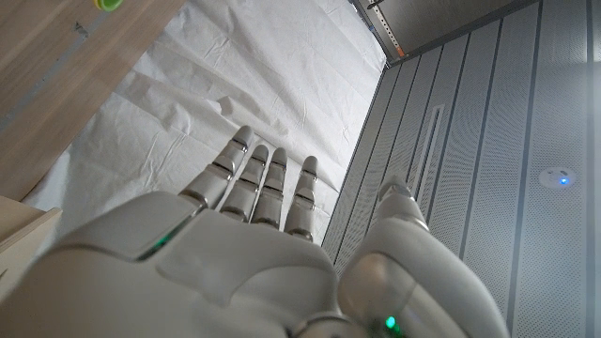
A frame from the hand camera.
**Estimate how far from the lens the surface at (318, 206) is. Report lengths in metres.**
0.933

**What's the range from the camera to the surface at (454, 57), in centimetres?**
174.7

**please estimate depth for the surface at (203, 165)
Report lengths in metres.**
0.667

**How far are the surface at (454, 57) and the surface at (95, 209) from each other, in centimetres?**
241.6

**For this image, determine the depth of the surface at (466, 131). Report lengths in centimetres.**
137.8

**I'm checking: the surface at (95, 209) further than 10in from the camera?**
Yes.

